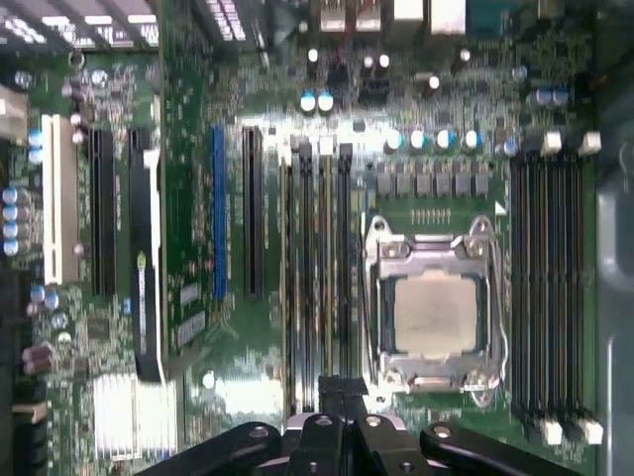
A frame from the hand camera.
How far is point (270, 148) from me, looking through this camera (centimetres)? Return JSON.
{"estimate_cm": 21.2}
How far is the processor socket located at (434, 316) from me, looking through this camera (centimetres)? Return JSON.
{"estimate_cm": 20.6}
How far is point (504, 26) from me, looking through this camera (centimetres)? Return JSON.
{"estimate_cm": 21.0}
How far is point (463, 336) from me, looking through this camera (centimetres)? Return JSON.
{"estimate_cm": 20.6}
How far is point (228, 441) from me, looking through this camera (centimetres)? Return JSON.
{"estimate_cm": 10.1}
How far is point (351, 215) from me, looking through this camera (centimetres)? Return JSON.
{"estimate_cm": 21.3}
